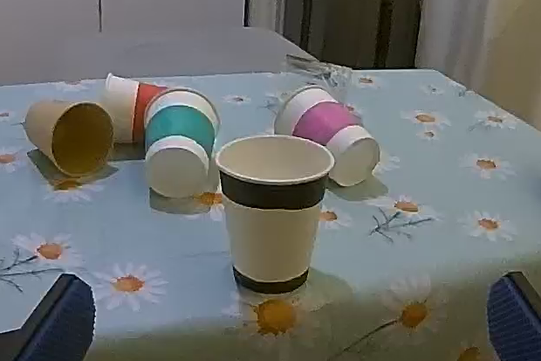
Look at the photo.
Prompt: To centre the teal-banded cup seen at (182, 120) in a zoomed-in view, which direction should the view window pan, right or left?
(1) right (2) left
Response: (2)

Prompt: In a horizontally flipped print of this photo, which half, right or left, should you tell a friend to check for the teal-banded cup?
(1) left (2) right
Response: (2)

